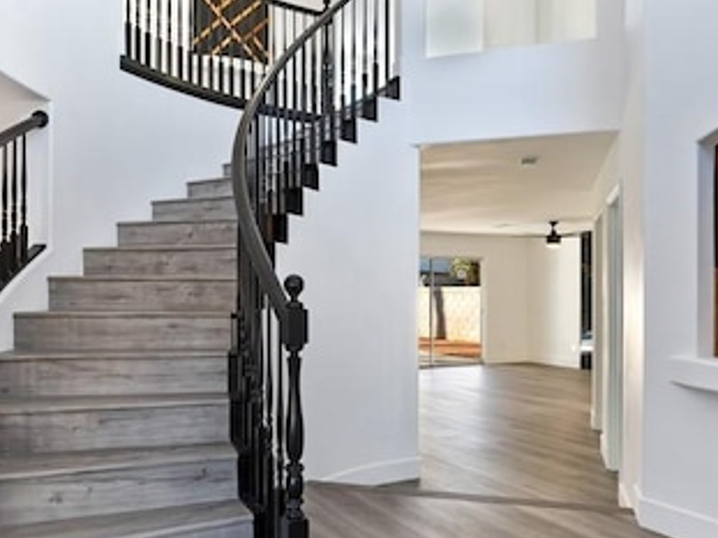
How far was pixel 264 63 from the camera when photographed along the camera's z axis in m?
7.31

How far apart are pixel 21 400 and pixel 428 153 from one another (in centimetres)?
343

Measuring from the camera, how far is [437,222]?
10.2 meters

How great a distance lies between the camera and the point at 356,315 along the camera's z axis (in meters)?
4.59

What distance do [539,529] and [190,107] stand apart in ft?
12.0

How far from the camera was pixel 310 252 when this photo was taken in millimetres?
4415

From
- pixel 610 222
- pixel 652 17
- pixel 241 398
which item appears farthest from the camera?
pixel 610 222

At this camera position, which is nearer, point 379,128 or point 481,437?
point 379,128

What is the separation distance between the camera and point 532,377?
36.0 ft

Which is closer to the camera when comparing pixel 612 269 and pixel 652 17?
pixel 652 17

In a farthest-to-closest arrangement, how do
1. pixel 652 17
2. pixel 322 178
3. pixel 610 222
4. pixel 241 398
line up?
pixel 610 222
pixel 322 178
pixel 652 17
pixel 241 398

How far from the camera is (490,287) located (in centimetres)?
1290

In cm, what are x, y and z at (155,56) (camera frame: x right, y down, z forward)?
(-152, -157, 510)

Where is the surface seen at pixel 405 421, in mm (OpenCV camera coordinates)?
(325, 1091, 4810)

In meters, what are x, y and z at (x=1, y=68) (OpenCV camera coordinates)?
(-1.78, -0.99, 3.38)

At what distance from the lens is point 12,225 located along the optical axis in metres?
3.68

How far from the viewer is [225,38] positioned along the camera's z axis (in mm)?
7214

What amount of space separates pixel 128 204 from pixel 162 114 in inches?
29.0

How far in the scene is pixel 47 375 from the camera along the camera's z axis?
3.14 m

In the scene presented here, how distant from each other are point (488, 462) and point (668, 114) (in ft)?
9.88

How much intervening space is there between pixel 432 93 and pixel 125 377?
9.86ft

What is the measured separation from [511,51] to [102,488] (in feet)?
12.7
